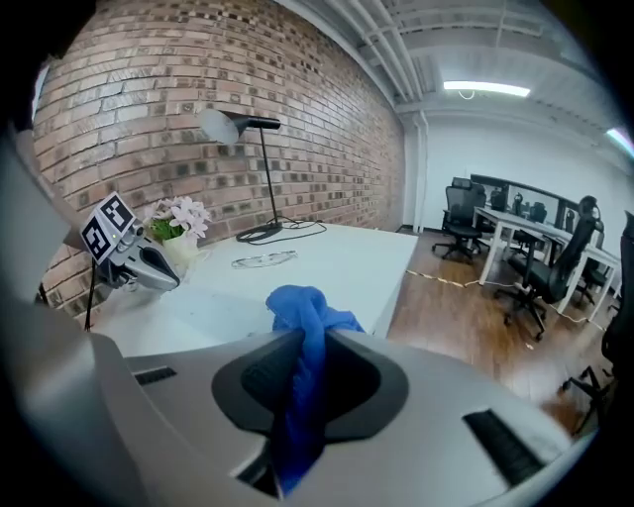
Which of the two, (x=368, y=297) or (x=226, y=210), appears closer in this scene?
(x=368, y=297)

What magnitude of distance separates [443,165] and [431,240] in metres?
1.551

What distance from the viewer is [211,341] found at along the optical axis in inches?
5.48

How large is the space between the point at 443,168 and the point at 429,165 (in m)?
0.292

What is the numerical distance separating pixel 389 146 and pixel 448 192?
116.4 cm

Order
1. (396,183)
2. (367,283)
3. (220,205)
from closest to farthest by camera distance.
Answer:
(367,283) < (220,205) < (396,183)

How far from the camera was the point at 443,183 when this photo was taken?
7.615 ft

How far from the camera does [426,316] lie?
39.43 inches

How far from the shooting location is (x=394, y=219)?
8.485 feet

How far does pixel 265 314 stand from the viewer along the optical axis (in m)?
0.183

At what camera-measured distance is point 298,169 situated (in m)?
0.761

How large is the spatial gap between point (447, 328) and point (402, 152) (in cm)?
316.6

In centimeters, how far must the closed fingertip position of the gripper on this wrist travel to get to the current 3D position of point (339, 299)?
10.7

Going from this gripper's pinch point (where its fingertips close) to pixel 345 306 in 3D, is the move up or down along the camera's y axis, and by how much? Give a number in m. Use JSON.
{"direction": "down", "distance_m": 0.021}

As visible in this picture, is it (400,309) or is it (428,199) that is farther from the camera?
(428,199)

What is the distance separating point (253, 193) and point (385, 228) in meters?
2.115

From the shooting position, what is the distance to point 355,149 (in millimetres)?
1133

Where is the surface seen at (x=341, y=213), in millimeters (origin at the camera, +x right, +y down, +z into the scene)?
(201, -307, 1166)

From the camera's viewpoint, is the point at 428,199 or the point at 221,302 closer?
the point at 221,302

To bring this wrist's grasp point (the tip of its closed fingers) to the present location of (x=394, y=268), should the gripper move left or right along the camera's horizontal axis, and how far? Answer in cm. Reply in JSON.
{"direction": "right", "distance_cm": 15.9}

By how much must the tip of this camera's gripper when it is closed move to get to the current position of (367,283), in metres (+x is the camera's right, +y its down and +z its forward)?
(0.090, 0.000, 0.126)

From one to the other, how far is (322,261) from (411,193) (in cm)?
353.8

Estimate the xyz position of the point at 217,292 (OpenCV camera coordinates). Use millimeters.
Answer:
(-173, 72, 228)

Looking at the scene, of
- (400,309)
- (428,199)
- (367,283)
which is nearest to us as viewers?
(367,283)

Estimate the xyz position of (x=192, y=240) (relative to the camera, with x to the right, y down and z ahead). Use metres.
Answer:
(-0.356, -0.033, 0.356)

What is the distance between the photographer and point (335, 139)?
920 mm

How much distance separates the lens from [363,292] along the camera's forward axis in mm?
214
